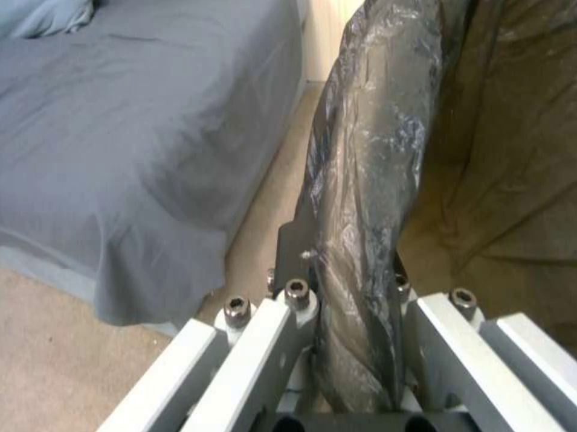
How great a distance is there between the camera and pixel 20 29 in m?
0.803

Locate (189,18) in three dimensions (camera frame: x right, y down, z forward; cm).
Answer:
(-22.5, -33.8, 68.6)

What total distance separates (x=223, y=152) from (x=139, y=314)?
9.13 inches

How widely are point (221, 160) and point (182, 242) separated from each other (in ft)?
0.465

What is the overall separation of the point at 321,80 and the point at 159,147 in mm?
721

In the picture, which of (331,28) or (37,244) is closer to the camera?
(37,244)

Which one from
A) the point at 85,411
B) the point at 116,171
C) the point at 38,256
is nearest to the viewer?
the point at 116,171

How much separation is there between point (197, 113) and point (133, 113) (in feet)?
0.327

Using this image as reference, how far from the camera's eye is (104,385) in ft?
1.782

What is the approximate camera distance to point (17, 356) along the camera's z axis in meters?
0.612

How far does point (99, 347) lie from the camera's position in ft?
1.940

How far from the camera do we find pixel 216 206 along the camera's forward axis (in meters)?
0.510

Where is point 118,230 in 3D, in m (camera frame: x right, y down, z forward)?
(-0.206, 0.014, 0.365)

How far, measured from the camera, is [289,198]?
2.429 ft

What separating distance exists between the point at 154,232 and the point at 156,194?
0.038 m

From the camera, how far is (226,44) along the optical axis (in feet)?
1.879

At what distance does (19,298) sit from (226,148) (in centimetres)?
59.9

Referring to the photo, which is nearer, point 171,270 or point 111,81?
point 171,270

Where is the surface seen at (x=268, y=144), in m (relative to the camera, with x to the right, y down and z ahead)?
(-0.044, -0.121, 0.684)

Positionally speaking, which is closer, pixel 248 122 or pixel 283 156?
pixel 248 122

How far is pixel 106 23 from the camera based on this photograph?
0.773 m

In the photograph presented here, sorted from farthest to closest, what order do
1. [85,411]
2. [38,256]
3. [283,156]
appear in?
1. [283,156]
2. [85,411]
3. [38,256]

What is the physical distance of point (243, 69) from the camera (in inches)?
22.08
